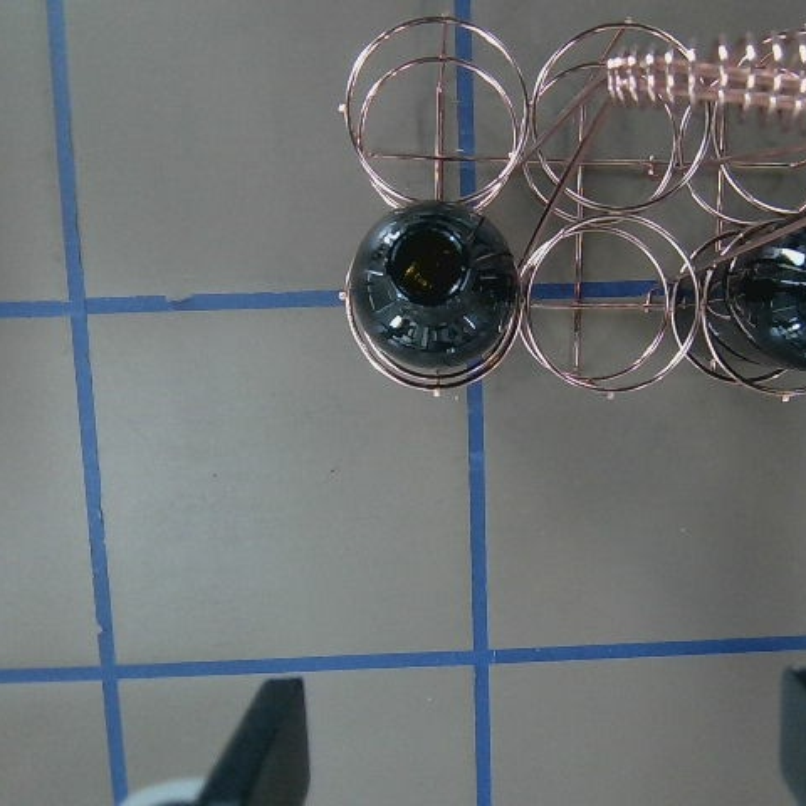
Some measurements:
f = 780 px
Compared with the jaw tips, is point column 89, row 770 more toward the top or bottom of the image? Bottom.
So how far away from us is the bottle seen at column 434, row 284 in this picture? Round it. About 23 cm.
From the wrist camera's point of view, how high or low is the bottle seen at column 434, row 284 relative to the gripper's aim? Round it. Up by 9 cm.
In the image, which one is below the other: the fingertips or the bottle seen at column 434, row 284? The fingertips.
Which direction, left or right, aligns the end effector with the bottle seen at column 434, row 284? Left.
